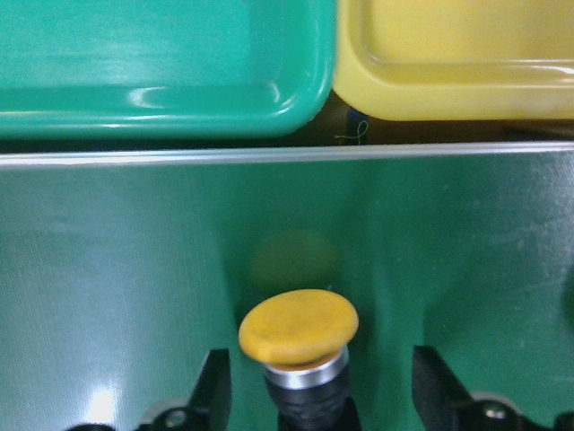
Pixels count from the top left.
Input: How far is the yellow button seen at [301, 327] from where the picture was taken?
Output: Depth: 5.4 in.
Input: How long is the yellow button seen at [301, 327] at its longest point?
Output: 1.6 in.
